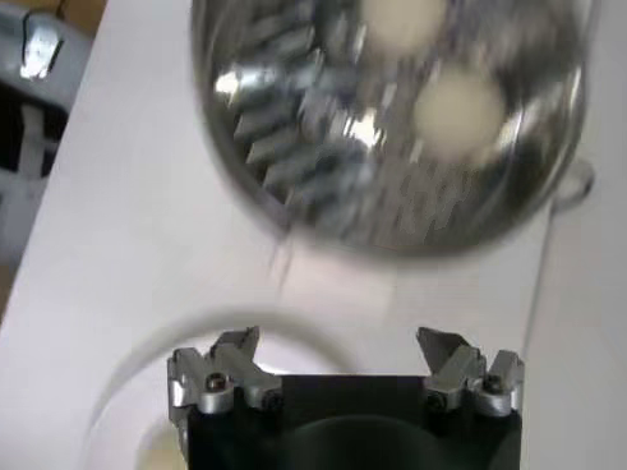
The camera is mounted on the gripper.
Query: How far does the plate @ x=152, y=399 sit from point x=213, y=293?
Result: 12.8cm
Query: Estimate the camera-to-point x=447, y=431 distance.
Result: 13.5cm
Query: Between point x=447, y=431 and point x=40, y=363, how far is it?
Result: 45.1cm
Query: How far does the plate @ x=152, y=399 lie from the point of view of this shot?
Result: 44.7cm
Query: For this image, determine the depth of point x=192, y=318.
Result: 46.2cm
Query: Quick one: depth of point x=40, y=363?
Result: 43.6cm
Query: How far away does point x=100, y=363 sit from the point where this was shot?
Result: 44.5cm
